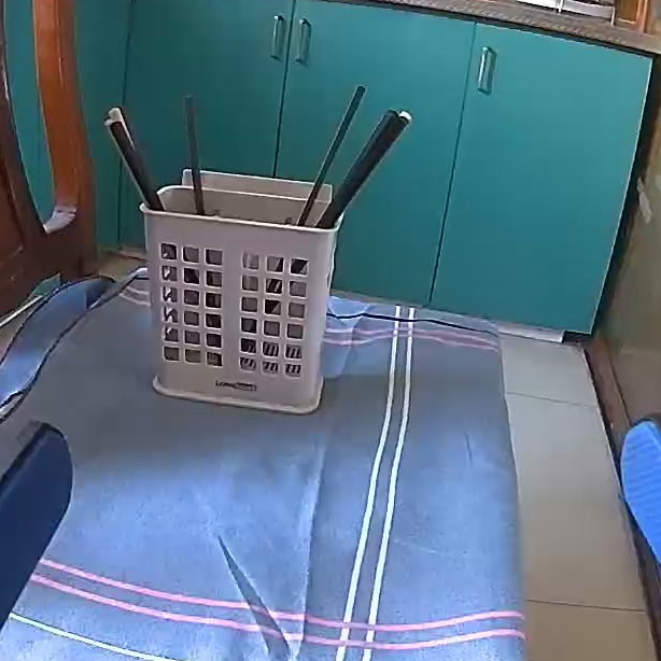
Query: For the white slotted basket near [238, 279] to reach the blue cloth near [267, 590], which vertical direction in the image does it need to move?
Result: down
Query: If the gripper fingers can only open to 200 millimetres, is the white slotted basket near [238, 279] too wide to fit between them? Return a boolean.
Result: false
